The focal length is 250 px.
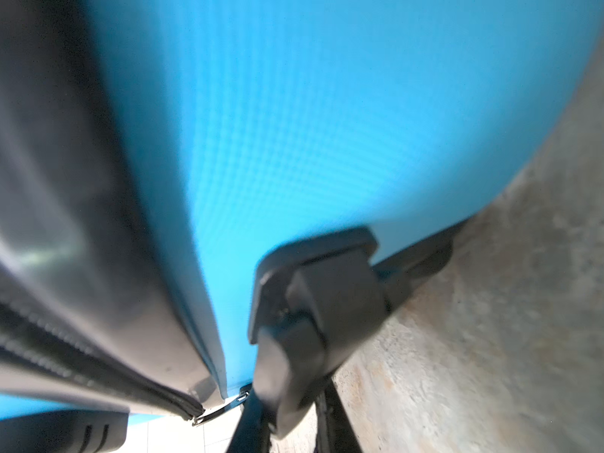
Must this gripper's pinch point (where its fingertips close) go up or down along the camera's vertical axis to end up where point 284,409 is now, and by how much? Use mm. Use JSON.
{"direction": "up", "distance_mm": 17}

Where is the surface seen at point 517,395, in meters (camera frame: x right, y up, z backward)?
(0.064, -0.047, -0.076)

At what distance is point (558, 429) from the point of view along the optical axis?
68mm

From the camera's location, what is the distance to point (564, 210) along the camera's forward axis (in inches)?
2.56

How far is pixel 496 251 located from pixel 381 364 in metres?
0.089

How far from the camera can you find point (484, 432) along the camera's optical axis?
0.087 meters

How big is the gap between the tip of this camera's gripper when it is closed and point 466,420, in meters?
0.068

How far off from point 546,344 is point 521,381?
0.014 metres

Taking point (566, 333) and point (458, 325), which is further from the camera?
point (458, 325)

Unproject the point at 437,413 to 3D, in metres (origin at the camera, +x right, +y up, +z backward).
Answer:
(0.056, -0.074, -0.105)

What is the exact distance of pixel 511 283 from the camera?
76 mm

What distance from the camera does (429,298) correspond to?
0.105 meters

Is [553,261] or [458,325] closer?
[553,261]

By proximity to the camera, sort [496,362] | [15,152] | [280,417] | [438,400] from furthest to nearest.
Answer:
[438,400]
[496,362]
[280,417]
[15,152]

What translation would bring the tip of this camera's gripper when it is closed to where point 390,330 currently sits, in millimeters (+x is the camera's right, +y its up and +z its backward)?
(52, 6, -40)

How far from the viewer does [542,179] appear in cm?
6.9

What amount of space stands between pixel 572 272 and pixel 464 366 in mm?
47

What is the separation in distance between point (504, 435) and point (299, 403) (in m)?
0.072

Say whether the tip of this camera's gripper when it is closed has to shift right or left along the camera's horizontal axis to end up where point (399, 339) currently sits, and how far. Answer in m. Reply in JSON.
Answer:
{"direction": "right", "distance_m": 0.054}

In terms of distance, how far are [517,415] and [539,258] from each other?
4.5 centimetres

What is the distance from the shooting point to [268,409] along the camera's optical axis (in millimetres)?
60

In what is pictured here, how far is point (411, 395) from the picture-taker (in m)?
0.119

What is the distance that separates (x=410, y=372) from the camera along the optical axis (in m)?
0.119

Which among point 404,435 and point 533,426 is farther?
point 404,435

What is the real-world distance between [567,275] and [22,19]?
0.104m

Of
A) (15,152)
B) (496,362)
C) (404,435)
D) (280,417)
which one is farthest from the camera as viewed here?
(404,435)

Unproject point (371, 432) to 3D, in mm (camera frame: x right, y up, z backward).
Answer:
(44, -122, -156)
